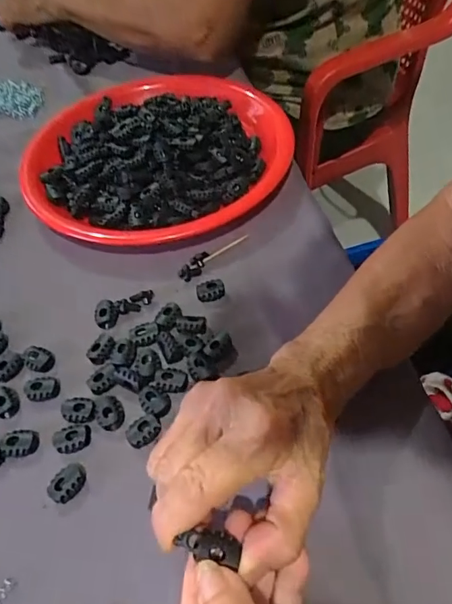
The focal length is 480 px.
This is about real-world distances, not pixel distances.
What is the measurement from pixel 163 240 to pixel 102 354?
10.7 cm

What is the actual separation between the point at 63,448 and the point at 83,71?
19.48 inches

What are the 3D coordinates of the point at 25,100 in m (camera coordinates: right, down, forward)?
(-0.236, -0.238, 0.564)

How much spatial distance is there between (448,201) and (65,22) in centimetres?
55.1

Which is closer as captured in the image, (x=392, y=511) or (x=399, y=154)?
(x=392, y=511)

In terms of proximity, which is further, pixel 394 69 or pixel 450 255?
pixel 394 69

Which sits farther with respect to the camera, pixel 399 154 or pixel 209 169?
pixel 399 154

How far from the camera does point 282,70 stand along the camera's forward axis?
2.079 ft

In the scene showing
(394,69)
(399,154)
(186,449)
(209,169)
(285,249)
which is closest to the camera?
(186,449)

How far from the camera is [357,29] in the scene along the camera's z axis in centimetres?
61.5

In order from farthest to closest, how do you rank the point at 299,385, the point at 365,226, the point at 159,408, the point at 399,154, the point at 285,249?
1. the point at 365,226
2. the point at 399,154
3. the point at 285,249
4. the point at 159,408
5. the point at 299,385

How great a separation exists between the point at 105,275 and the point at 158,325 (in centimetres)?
7.7

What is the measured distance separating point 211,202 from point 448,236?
7.65 inches

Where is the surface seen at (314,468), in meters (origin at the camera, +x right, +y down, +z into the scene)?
(0.043, 0.081, 0.232)

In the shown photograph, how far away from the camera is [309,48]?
1.996ft

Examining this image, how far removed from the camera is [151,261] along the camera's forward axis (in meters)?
0.401

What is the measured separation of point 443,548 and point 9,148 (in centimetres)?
53.3

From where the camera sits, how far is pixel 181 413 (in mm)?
240

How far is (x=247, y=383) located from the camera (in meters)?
0.234

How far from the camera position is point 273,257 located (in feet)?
1.280

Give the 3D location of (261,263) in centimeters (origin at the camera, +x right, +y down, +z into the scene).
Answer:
(2.9, -3.1, 38.6)

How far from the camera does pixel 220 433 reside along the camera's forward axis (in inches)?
8.69

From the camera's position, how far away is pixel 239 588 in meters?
0.197
